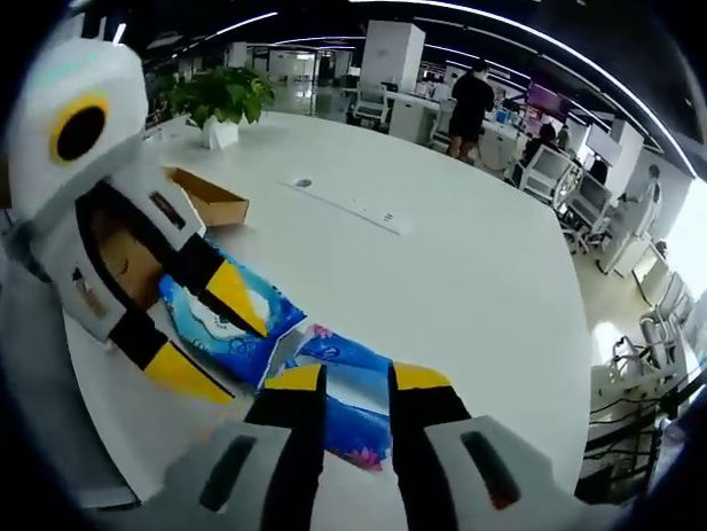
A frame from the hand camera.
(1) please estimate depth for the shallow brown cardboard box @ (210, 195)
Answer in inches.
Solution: around 15.7 inches
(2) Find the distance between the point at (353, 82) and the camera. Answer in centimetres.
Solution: around 430.0 centimetres
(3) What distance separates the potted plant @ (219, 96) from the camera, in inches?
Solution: around 20.0 inches
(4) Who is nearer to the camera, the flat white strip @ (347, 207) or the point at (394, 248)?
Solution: the point at (394, 248)
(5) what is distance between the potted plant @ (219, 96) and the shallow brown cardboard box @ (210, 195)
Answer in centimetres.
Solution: around 40.3 centimetres
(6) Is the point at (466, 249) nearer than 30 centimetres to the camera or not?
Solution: no
